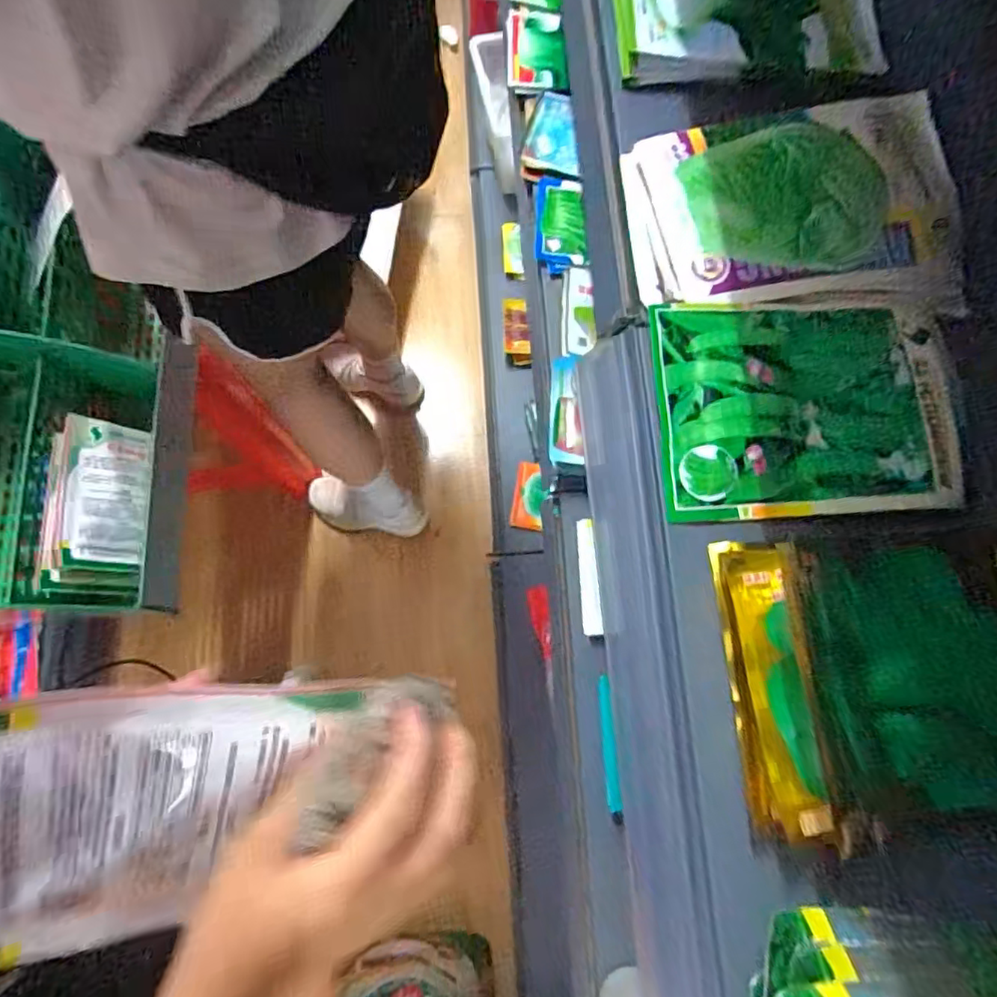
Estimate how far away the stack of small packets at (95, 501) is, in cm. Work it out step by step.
Endpoints: (104, 420), (84, 586)
Physical span ≈ 20.2 cm
Apparent span = sqrt((104 - 84)^2 + (586 - 420)^2) = 167 px
Focal length ≈ 590 px
Distance from the camera = focal length * physical span / apparent span = 590 * 20.2 / 167 = 71.4 cm
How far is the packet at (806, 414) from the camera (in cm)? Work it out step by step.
Endpoints: (658, 416), (955, 416)
Physical span ≈ 17.1 cm
Apparent span = 955 - 658 = 297 px
Distance from the camera = focal length * physical span / apparent span = 590 * 17.1 / 297 = 34.0 cm
